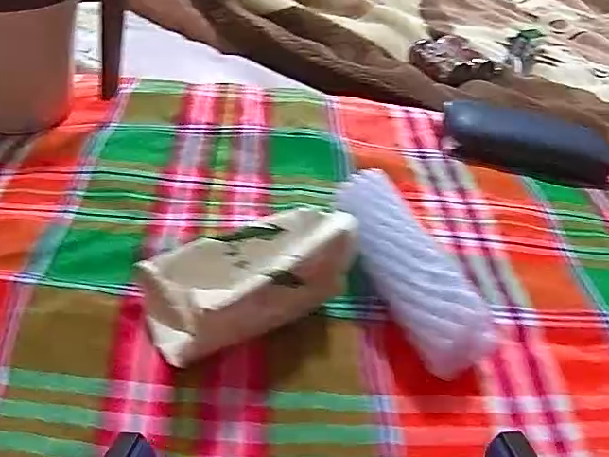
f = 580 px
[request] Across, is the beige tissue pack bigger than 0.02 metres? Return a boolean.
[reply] True
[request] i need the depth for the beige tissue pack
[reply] Somewhere near 0.216 metres.
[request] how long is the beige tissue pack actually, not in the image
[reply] Approximately 0.093 metres.
